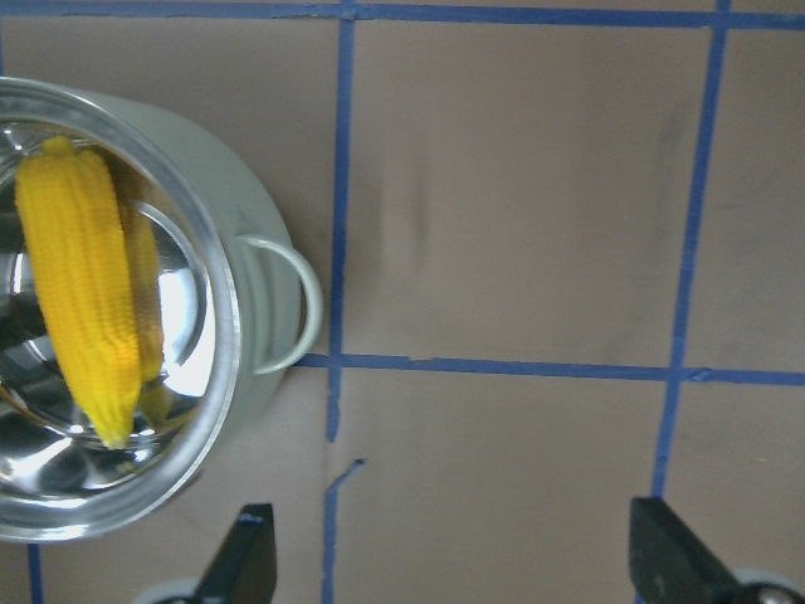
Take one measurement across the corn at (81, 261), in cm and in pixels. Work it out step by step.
Actual size ≈ 17.4 cm
Endpoints: (46, 141), (130, 428)
Apparent size = √((130 - 46)² + (428 - 141)²) = 299 px
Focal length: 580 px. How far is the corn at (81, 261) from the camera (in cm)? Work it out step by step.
Depth = focal length · actual size / apparent size = 580 · 17.4 / 299 = 33.8 cm
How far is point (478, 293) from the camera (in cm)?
40.9
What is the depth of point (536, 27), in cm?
37.6
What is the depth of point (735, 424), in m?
0.419
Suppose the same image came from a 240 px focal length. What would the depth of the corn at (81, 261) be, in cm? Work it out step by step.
Depth = focal length · actual size / apparent size = 240 · 17.4 / 299 = 14.0 cm
